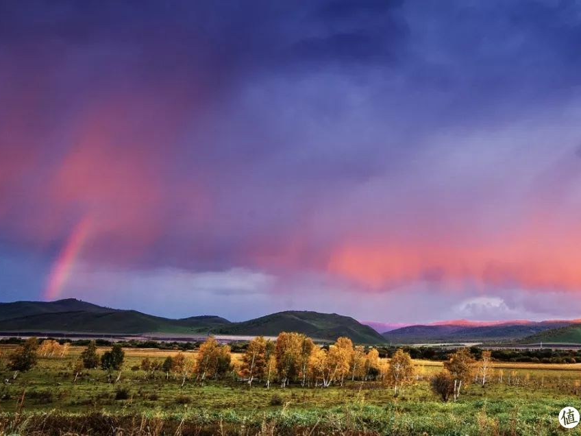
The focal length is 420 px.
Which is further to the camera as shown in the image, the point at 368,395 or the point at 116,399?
the point at 368,395

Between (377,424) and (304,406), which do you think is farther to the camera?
(304,406)

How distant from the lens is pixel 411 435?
19.6 m

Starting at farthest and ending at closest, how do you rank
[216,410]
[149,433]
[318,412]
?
1. [216,410]
2. [318,412]
3. [149,433]

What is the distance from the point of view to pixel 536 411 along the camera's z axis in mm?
35047

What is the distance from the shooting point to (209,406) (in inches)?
2138

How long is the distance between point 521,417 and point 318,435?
62.9 feet

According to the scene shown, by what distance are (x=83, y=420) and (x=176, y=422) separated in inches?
204

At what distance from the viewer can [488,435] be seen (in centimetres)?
1546

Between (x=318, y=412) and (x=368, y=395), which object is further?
(x=368, y=395)

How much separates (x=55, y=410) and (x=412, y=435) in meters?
17.1

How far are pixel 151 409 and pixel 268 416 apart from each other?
24990 mm

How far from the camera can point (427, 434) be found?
1958 cm

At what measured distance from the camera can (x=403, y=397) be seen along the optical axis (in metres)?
68.9

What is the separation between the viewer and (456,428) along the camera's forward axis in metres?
20.6

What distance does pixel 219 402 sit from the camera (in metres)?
61.5

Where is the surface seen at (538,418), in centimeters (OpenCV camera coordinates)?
(1606, 1309, 2622)

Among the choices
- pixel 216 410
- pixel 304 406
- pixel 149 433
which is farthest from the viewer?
pixel 304 406

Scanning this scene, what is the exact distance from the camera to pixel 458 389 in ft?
239

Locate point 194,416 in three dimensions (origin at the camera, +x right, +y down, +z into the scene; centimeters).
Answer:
(-607, 1281, 2671)

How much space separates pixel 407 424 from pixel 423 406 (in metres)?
25.0

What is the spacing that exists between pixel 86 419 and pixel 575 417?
79.0 ft

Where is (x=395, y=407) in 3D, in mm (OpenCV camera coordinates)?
(10355, 18806, 40334)
